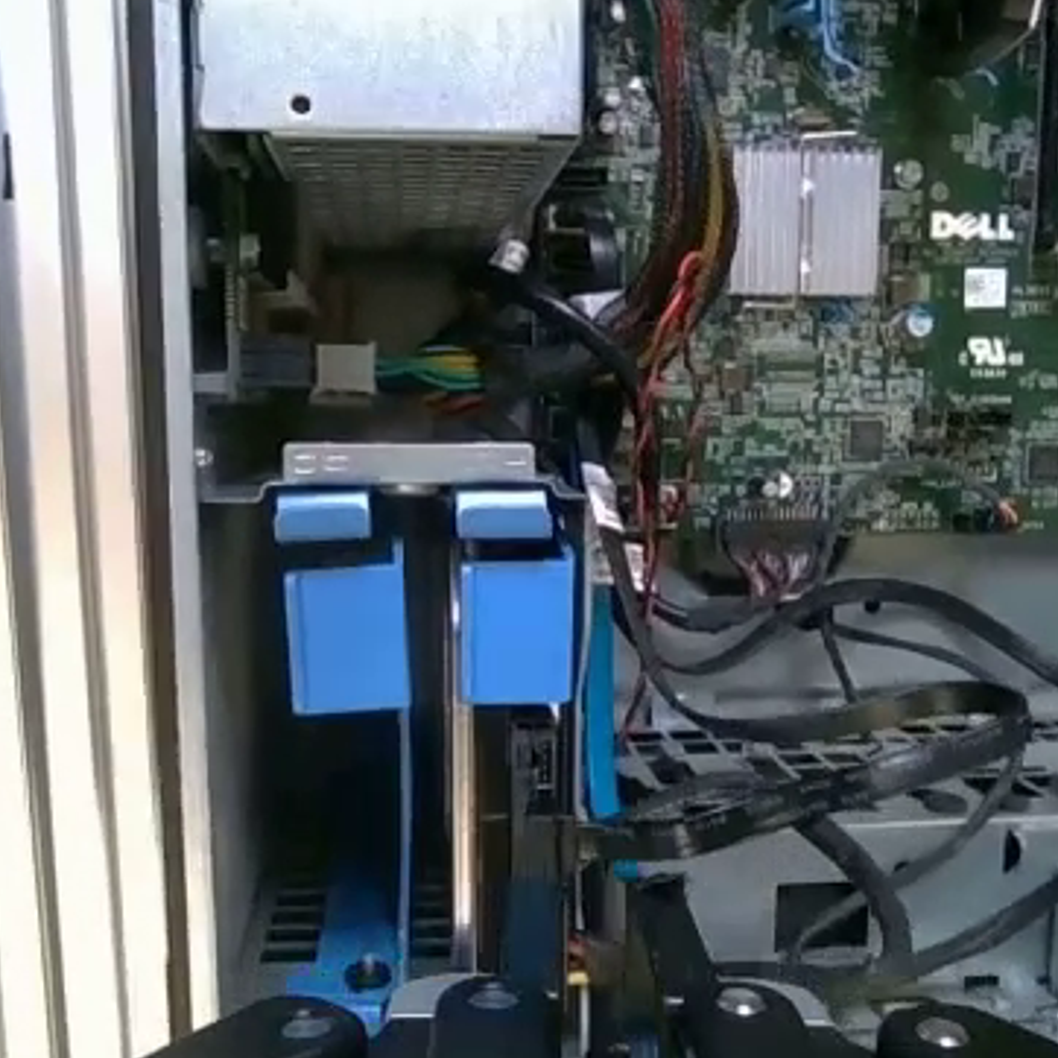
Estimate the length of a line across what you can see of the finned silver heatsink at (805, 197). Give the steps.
Physical size ~ 4.4 cm
Edge pixels: (805, 141), (805, 296)
Apparent size = 296 - 141 = 155 px
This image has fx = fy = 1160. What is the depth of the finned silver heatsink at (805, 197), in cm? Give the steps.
Distance from the camera = focal length * physical size / apparent size = 1160 * 4.4 / 155 = 32.9 cm
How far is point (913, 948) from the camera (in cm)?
28.6
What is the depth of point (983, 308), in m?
0.349
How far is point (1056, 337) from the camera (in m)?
0.353
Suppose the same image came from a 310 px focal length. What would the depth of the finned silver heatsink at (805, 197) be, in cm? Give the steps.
Distance from the camera = focal length * physical size / apparent size = 310 * 4.4 / 155 = 8.8 cm
